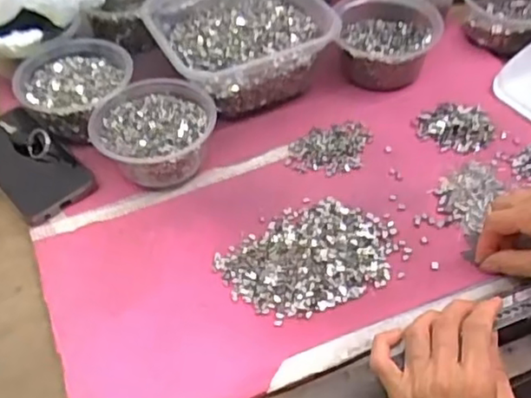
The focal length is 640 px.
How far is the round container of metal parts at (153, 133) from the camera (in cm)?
62.0
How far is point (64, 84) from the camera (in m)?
0.641
